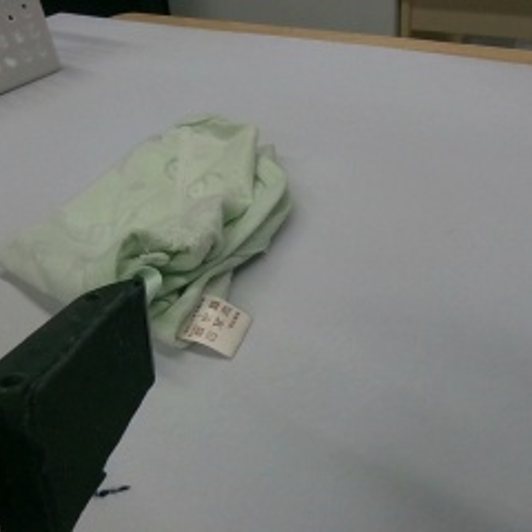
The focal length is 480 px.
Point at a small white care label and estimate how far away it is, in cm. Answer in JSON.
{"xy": [218, 326], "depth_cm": 18.2}
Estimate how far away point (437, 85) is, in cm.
34.4
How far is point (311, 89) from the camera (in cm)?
35.6
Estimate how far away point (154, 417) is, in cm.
15.7
